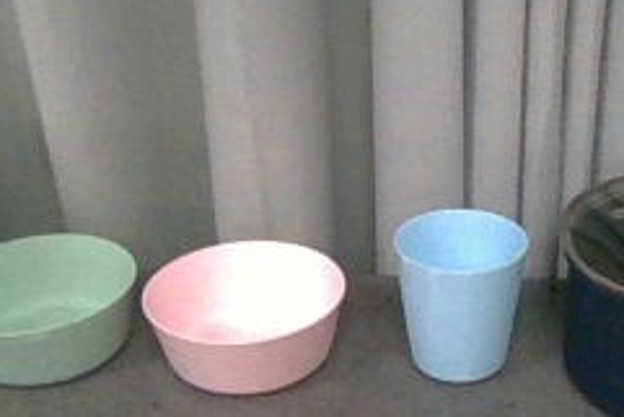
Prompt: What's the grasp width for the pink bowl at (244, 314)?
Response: Around 11.1cm

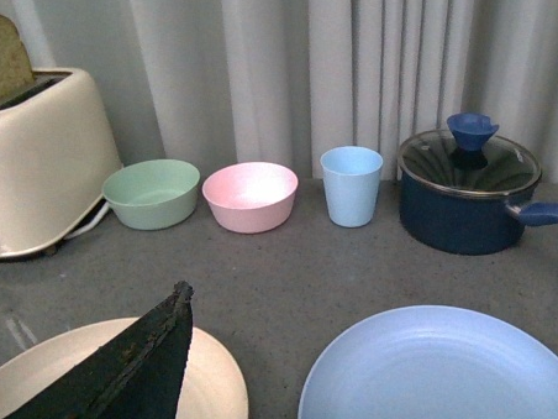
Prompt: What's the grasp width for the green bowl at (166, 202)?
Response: Around 11.1cm

